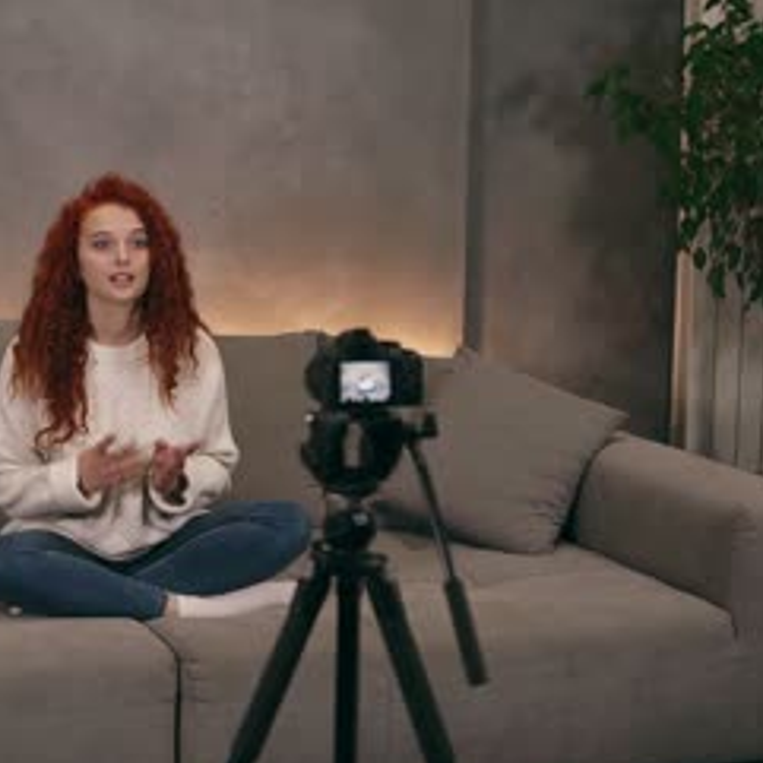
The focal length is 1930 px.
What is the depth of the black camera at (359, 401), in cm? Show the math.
Opposite edges: (365, 327), (365, 496)
Physical span ≈ 23.7 cm
Span in pixels = 496 - 327 = 169 px
Distance = focal length * physical span / span in pixels = 1930 * 23.7 / 169 = 270.7 cm
